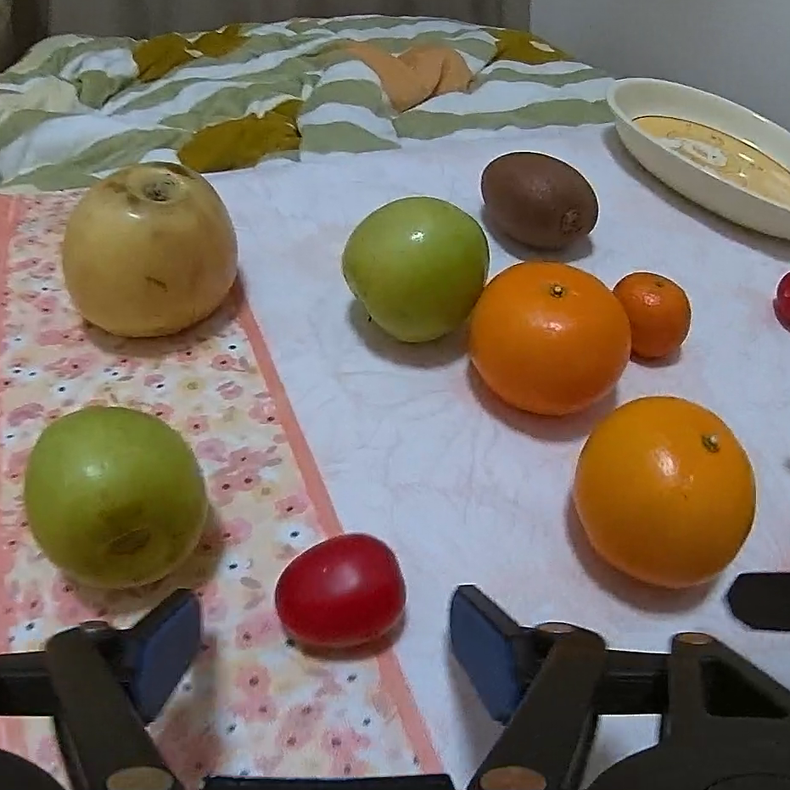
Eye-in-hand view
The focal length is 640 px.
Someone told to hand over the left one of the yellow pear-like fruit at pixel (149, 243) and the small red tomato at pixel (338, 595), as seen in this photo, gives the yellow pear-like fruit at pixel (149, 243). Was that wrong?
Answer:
No.
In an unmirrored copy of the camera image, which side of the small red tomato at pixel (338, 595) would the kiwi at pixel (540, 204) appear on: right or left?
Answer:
Right.
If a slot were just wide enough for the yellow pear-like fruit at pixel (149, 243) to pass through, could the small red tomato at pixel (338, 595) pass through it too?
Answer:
Yes.
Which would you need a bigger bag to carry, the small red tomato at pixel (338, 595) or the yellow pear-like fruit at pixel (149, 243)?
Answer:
The yellow pear-like fruit.
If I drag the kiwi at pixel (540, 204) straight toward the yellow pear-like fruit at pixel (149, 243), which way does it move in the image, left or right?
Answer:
Left.
